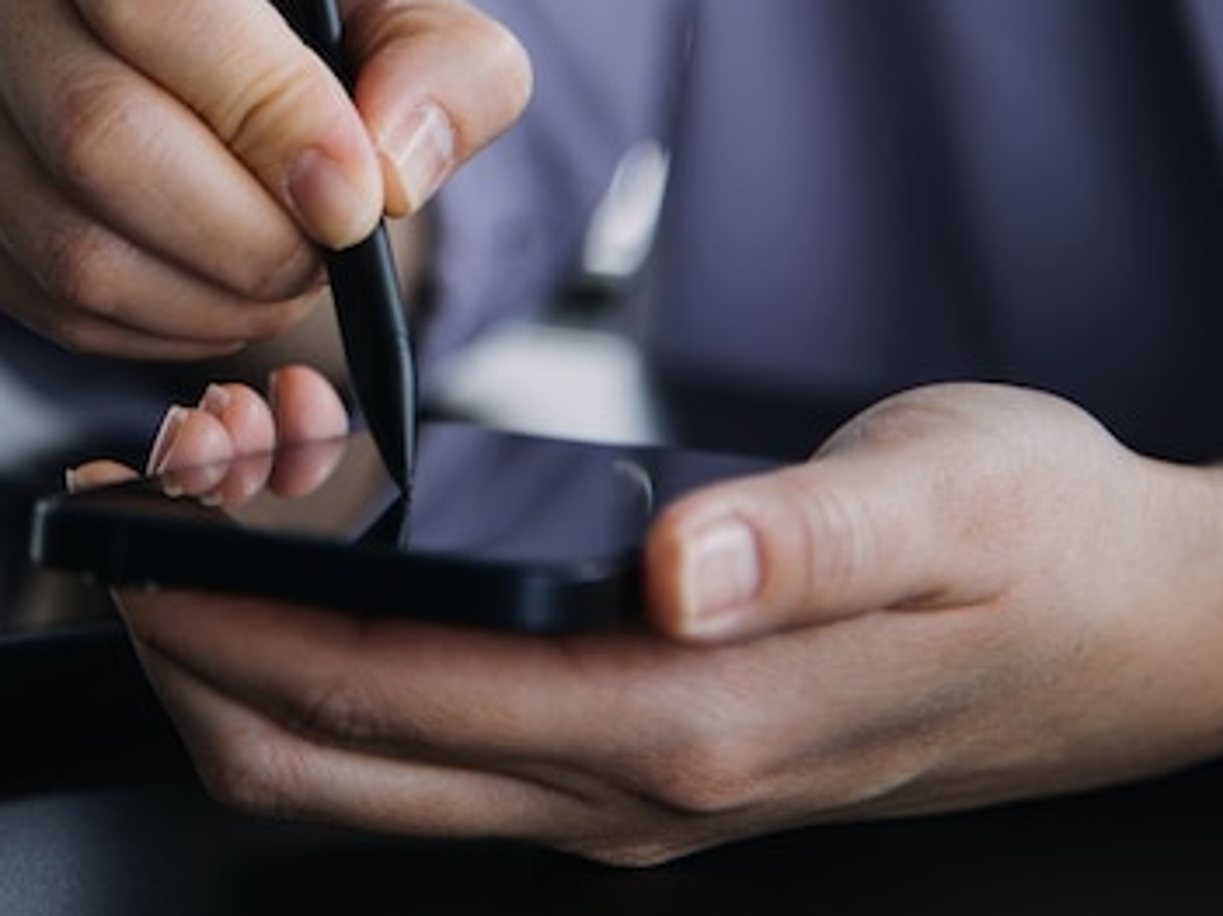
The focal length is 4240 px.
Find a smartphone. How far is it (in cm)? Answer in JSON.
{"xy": [395, 541], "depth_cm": 57.8}
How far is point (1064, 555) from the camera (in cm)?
62.4
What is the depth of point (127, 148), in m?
0.688
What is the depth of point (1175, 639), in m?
0.645
